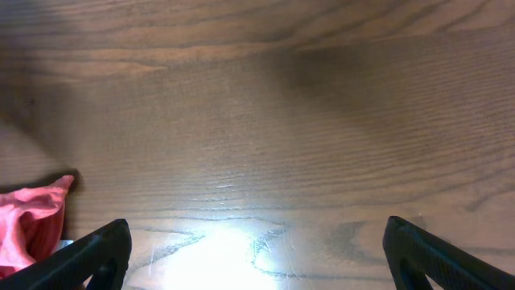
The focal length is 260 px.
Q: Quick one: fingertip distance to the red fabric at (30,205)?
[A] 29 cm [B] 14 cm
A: [A] 29 cm
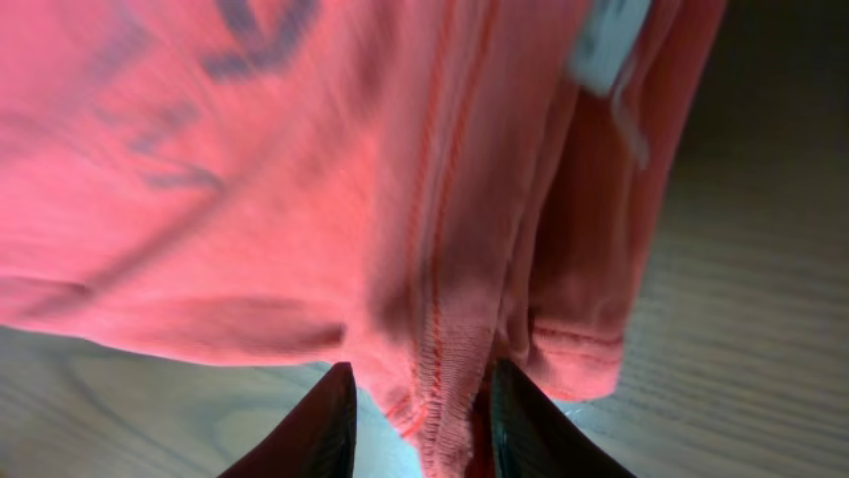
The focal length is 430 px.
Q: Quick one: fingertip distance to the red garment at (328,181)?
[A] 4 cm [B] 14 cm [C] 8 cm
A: [C] 8 cm
